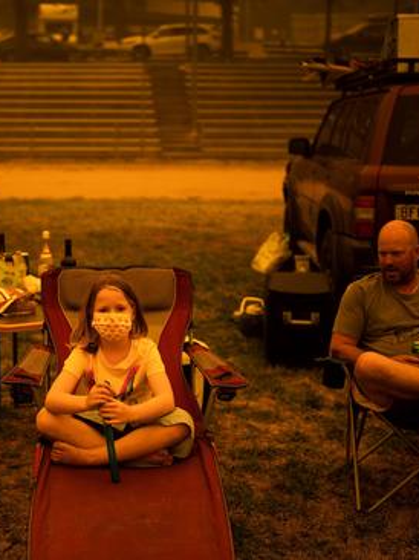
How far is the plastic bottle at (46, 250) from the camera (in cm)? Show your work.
Edges: (45, 229), (45, 273)
Physical size ≈ 27.4 cm
Size in pixels = 273 - 229 = 44 px
Focal length ≈ 930 px
Depth = focal length * physical size / size in pixels = 930 * 27.4 / 44 = 579.1 cm
